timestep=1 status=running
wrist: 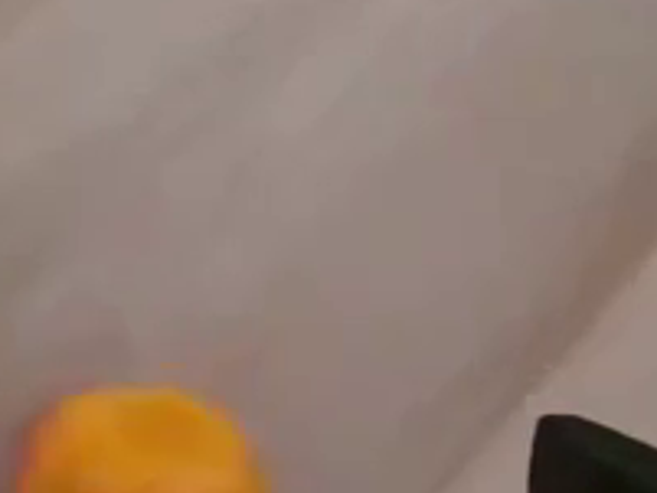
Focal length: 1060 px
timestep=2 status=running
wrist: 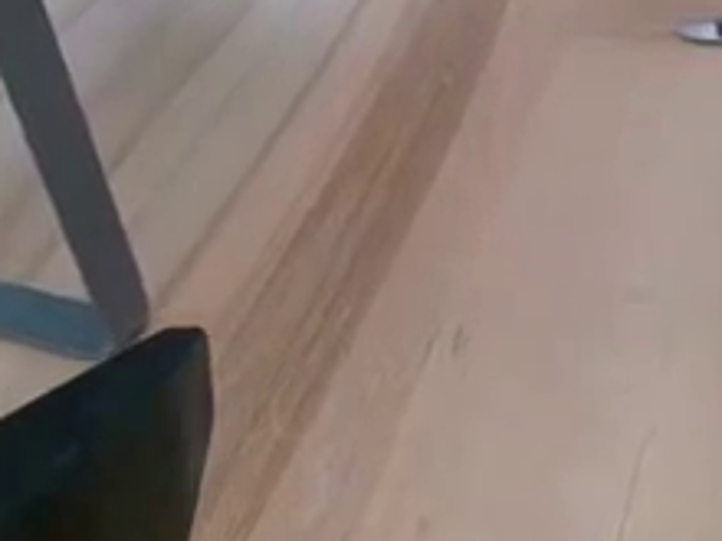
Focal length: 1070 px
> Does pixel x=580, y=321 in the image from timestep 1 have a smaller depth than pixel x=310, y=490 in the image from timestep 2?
yes
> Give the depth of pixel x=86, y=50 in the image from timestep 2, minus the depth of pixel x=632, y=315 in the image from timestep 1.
16.3 centimeters
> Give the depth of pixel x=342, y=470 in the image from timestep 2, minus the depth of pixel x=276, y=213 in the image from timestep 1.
7.0 centimeters
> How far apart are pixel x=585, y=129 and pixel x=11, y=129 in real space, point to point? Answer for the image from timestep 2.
16.8 centimeters
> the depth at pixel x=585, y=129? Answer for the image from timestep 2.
28.6 centimeters
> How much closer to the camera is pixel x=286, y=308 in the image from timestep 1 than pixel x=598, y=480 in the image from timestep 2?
6.0 centimeters
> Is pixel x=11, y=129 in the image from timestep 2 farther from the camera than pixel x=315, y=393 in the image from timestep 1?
yes
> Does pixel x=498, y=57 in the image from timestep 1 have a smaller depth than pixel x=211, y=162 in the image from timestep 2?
yes
